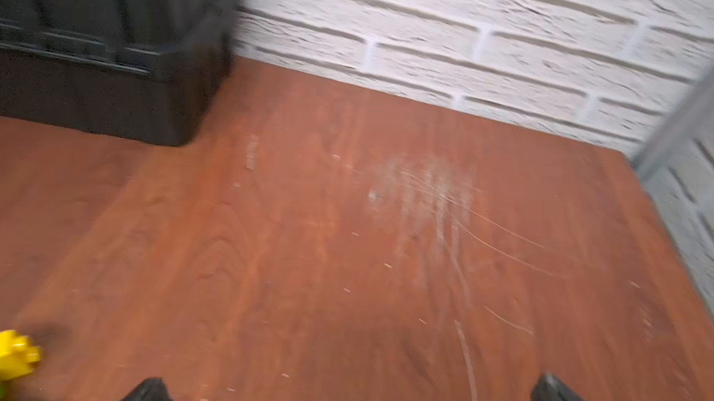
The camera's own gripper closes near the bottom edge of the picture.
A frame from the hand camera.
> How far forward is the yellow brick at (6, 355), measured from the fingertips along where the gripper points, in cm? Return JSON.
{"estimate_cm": 9.4}
